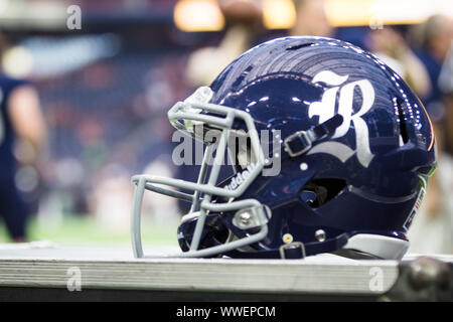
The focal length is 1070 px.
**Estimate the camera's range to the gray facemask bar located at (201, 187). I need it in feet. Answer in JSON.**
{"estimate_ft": 3.9}

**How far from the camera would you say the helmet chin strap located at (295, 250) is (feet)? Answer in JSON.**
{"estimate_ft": 3.9}

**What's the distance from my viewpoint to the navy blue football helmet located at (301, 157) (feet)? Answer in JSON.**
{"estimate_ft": 4.0}

